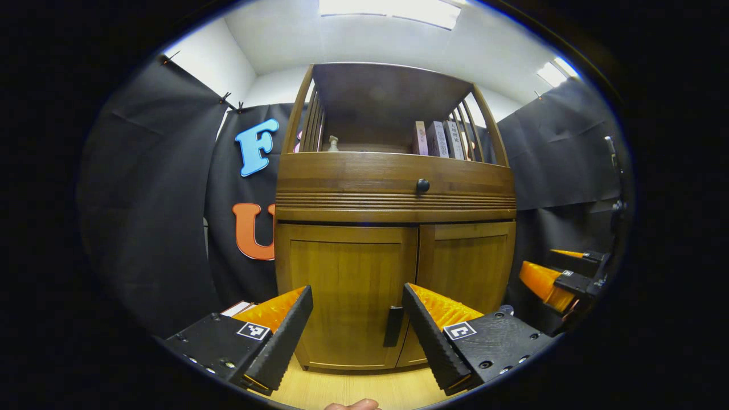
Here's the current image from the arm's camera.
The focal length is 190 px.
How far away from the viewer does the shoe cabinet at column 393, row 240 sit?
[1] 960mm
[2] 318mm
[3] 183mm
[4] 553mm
[2]

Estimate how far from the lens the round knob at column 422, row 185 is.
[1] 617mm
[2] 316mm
[2]

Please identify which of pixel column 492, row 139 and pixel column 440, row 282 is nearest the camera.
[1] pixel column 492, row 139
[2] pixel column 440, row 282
[2]

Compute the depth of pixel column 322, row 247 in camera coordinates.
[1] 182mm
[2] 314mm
[2]

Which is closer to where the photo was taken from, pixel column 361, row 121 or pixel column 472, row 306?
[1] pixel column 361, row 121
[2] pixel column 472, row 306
[2]

